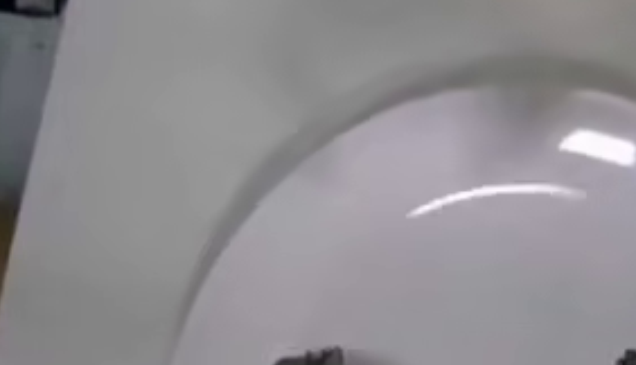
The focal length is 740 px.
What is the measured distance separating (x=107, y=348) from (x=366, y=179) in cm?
14.1

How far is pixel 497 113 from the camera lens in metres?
0.333

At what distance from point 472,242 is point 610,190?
0.070 metres

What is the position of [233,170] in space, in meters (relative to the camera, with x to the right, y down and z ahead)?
(-0.038, -0.006, 0.363)

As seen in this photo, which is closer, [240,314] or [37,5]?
[240,314]

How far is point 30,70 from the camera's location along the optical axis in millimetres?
912

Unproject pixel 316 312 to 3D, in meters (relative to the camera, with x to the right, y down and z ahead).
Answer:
(0.001, 0.059, 0.343)

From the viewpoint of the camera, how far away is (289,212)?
339mm

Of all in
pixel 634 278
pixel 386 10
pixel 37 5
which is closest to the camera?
pixel 634 278

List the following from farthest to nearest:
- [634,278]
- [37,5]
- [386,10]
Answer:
[37,5], [386,10], [634,278]

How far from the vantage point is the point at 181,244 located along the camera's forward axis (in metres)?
0.360

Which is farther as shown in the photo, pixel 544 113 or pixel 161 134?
pixel 161 134

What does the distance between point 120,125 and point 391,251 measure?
0.142m

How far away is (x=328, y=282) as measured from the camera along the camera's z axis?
34.3cm

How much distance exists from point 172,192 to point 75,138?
53 millimetres

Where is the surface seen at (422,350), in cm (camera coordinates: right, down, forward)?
(4.9, 7.7, 33.7)

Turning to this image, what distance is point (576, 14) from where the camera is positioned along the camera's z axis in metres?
0.356

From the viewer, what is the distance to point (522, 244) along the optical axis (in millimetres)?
337

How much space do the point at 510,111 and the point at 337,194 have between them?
89mm

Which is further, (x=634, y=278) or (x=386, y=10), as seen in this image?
(x=386, y=10)

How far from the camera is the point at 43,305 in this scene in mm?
362

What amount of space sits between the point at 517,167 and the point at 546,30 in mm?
75

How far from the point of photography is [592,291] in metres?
0.331
